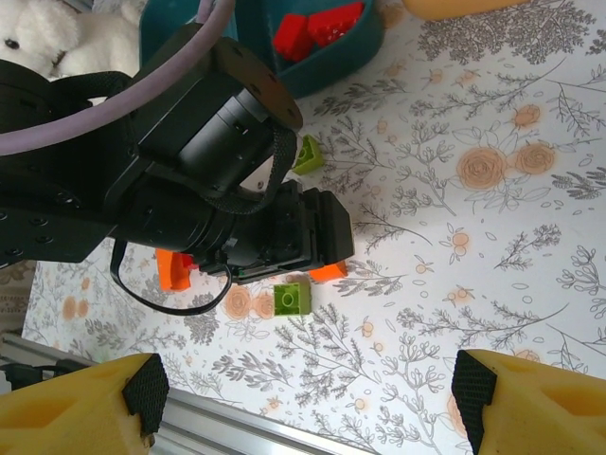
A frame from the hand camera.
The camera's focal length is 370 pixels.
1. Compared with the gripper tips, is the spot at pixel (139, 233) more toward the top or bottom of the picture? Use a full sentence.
The spot at pixel (139, 233) is closer to the top edge than the gripper tips.
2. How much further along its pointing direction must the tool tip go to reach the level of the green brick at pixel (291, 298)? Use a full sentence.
The approach depth from the fingertips to the green brick at pixel (291, 298) is about 0.244 meters.
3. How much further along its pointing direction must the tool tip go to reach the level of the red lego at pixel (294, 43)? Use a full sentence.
The approach depth from the fingertips to the red lego at pixel (294, 43) is about 0.397 meters.
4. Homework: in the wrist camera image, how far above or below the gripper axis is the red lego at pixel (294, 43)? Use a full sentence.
In end-effector coordinates, the vertical delta from the gripper's pointing axis to the red lego at pixel (294, 43) is 0.084 meters up.
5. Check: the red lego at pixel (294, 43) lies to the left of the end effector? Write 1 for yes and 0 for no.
1
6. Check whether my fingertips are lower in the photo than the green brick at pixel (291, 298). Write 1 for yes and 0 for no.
1.
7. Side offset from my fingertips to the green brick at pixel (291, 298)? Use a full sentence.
The lateral move that lines the hand up with the green brick at pixel (291, 298) is 0.014 meters to the left.
